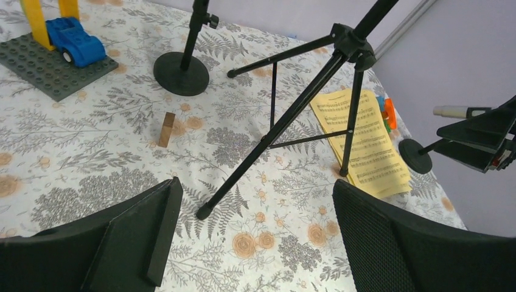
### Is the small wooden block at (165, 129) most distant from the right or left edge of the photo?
Right

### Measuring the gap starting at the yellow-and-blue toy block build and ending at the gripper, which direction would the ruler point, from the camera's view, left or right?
Right

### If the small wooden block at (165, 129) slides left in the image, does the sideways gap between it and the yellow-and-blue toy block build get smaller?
Yes

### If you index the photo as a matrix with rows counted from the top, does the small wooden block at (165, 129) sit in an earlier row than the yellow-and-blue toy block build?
No

